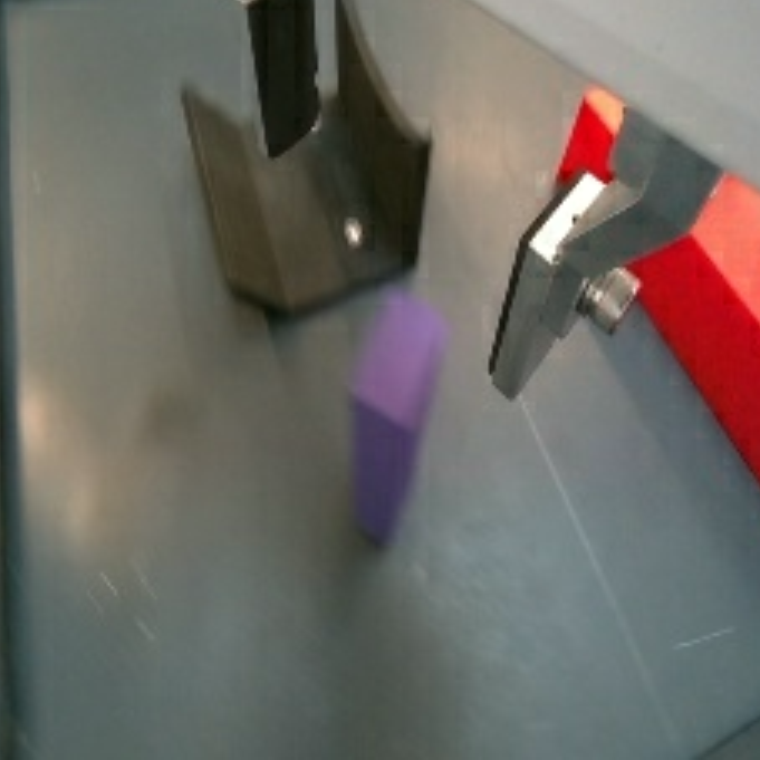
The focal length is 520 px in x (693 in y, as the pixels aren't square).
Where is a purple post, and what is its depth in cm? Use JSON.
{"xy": [396, 373], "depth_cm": 16.2}
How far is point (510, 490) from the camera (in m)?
0.251
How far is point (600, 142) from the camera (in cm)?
29.1
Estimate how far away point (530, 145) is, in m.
0.345
